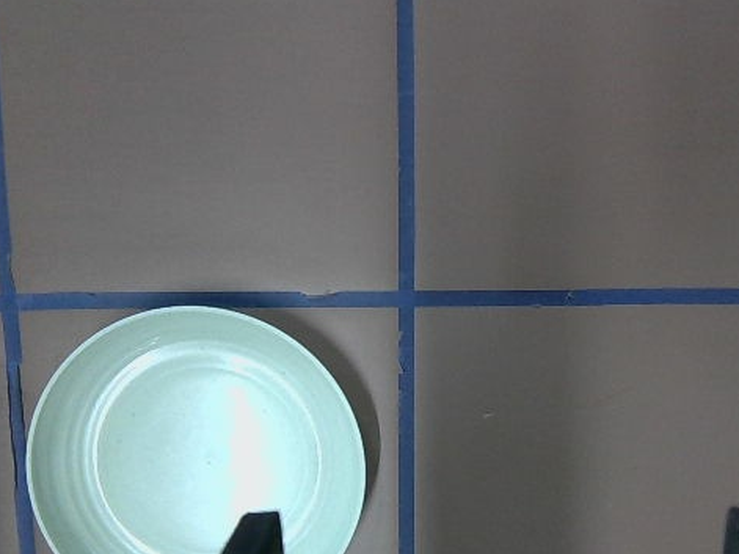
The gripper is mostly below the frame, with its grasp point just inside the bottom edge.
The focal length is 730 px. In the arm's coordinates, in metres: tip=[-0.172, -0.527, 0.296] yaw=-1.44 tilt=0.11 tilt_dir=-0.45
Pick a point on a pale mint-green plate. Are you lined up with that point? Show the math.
Pale mint-green plate: at (193, 455)
Going straight down, the gripper lands at: (451, 359)
Offset right in the image: about -0.162 m
Offset up in the image: about -0.057 m
Image right, in the arm's axes = (cos(yaw), sin(yaw)) = (cos(-1.44), sin(-1.44)) = (0.130, -0.991)
Image up, in the arm's axes = (-sin(yaw), cos(yaw)) = (0.991, 0.130)
Move = offset right * image right + offset up * image up = -0.162 * (0.130, -0.991) + (-0.057) * (0.991, 0.130) = (-0.078, 0.153) m
Goal = tip + move = (-0.172, -0.527) + (-0.078, 0.153) = (-0.250, -0.374) m
Length of the move = sqrt((-0.078)^2 + 0.153^2) = 0.172 m
Lined up (within 0.02 m)? 0.172 >= 0.02, so no
